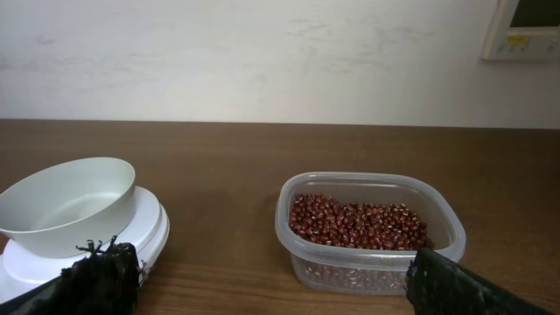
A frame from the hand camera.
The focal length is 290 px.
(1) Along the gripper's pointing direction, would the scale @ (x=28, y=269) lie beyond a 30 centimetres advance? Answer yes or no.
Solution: no
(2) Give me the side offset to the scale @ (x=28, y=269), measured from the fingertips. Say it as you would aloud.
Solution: twenty-three centimetres left
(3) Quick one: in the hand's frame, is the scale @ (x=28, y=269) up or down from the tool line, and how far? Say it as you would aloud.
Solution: thirteen centimetres down
